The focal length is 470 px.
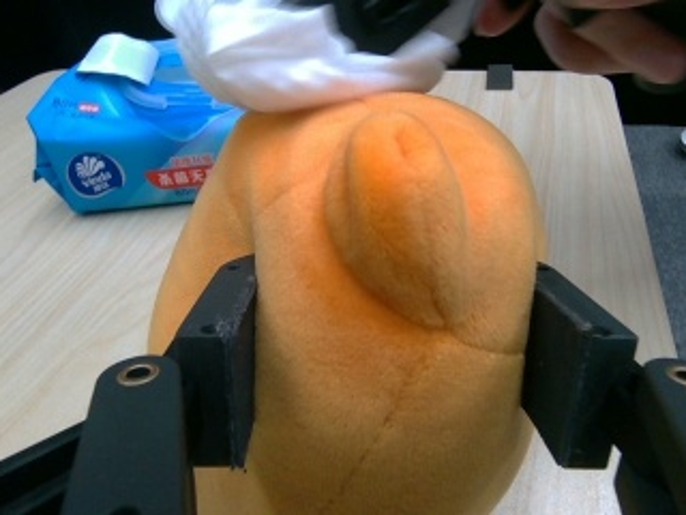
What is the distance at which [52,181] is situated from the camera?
0.930 feet

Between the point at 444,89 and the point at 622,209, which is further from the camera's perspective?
the point at 444,89

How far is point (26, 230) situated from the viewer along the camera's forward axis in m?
0.30

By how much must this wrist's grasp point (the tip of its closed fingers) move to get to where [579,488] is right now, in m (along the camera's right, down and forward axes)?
(0.067, 0.069, 0.038)

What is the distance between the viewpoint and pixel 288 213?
0.08m

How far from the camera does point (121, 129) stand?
26.4 cm

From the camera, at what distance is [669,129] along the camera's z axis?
1.45 metres

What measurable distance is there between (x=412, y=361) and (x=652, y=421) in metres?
0.03

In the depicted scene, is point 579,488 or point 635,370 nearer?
point 635,370

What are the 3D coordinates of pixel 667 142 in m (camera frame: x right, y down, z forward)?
(0.983, -0.348, 1.402)

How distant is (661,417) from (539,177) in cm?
24.2

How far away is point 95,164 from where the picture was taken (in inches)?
10.61

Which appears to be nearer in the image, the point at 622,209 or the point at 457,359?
the point at 457,359

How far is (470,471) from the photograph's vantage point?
0.254 feet

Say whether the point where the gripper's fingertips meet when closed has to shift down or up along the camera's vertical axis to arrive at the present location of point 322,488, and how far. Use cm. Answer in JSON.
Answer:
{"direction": "down", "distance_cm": 3.2}

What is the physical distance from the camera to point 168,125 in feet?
0.86

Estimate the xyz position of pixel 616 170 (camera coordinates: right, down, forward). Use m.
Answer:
(0.163, -0.052, 0.276)

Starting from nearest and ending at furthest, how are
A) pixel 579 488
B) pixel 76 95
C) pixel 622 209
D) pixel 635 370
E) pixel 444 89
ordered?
pixel 635 370 < pixel 579 488 < pixel 622 209 < pixel 76 95 < pixel 444 89

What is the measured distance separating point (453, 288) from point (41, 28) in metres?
1.49

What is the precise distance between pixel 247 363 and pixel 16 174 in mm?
374

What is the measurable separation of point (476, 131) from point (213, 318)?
0.06 meters

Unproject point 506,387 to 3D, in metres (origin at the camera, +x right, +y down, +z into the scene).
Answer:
(0.028, 0.022, 0.080)

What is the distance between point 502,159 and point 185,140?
21.7cm

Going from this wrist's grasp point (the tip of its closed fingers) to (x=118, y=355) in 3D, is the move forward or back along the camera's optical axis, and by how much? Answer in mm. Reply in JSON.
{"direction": "forward", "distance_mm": 99}

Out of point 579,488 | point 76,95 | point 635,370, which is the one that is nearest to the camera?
point 635,370

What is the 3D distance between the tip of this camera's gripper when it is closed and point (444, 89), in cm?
31.6

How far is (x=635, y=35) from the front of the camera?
5.70 inches
